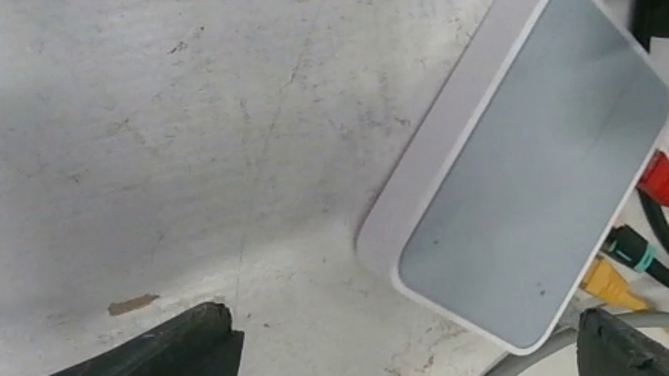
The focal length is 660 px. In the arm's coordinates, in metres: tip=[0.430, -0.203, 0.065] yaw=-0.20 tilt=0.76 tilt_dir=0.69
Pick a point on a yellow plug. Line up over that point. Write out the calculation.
Yellow plug: pixel (604, 284)
Spot straight below the gripper: (316, 251)
Offset right in the image: about 0.117 m
Offset up in the image: about -0.033 m
Image right, in the arm's axes = (cos(yaw), sin(yaw)) = (cos(-0.20), sin(-0.20)) = (0.980, -0.199)
Image up, in the arm's axes = (-sin(yaw), cos(yaw)) = (0.199, 0.980)
Move = offset right * image right + offset up * image up = 0.117 * (0.980, -0.199) + (-0.033) * (0.199, 0.980) = (0.108, -0.056) m
New position = tip + move = (0.430, -0.203) + (0.108, -0.056) = (0.538, -0.259) m
Distance to move = sqrt(0.108^2 + (-0.056)^2) = 0.122 m
Lined up already (within 0.02 m)? 0.122 >= 0.02, so no
